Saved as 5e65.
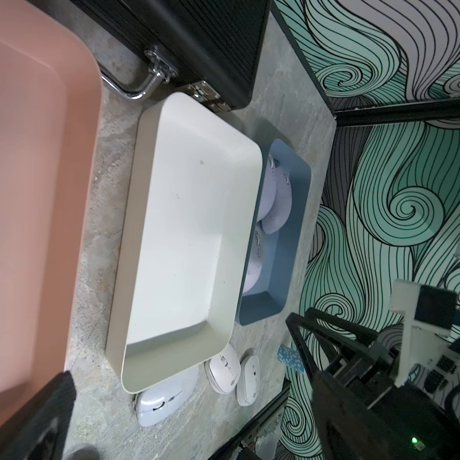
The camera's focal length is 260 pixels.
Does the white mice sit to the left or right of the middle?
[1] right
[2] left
[2]
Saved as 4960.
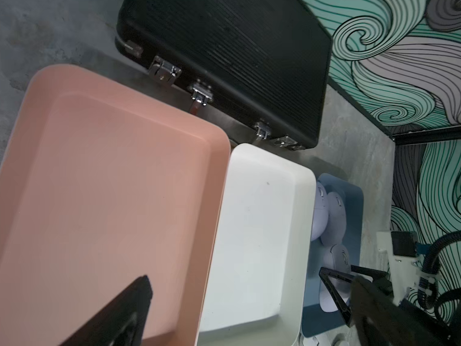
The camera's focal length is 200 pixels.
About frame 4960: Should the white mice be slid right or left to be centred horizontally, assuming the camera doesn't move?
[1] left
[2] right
[1]
